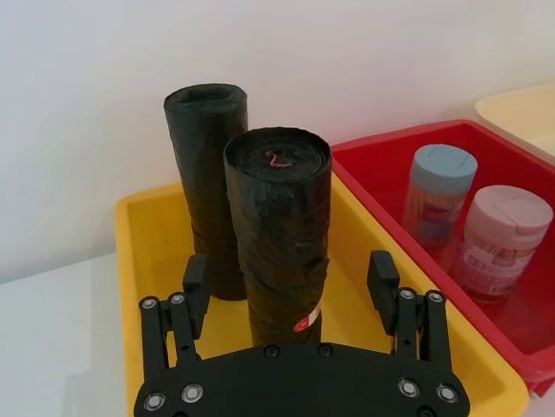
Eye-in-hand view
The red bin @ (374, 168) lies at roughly 38.3 centimeters from the camera.
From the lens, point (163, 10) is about 26.3 centimeters away.
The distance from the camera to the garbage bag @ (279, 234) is 15.5 centimeters.
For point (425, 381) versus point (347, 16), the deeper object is point (347, 16).
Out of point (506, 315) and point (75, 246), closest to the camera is point (506, 315).
